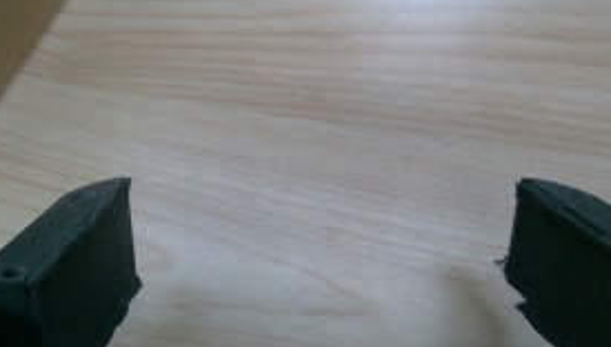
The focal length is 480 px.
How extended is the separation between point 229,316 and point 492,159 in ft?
0.263

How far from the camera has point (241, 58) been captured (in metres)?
0.150

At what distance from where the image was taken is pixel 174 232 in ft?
0.397

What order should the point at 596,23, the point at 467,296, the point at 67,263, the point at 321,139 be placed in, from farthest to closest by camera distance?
the point at 596,23 > the point at 321,139 > the point at 467,296 > the point at 67,263

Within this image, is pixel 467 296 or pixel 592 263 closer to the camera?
pixel 592 263

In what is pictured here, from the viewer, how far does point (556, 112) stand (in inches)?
5.51

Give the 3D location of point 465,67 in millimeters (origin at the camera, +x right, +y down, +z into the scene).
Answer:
(48, -32, 148)

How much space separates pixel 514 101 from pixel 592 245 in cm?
7.7

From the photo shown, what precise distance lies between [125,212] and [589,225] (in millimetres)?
77

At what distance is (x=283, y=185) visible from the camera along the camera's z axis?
12.8 cm

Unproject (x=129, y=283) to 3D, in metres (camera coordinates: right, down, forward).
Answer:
(-0.033, 0.021, 0.089)

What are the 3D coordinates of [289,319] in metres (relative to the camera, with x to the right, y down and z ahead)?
(-0.004, 0.034, 0.111)

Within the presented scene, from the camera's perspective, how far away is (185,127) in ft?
0.449

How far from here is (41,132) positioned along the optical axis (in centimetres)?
13.6

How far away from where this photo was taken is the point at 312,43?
153 mm

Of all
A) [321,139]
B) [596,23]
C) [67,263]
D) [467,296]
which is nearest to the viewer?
[67,263]

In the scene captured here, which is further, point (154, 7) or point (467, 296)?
point (154, 7)

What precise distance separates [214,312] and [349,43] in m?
0.091

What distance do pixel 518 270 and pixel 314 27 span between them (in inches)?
3.89

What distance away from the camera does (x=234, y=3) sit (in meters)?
0.162

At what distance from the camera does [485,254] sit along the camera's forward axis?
0.119m

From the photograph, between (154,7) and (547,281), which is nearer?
(547,281)

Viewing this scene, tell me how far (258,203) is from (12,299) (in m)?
0.072
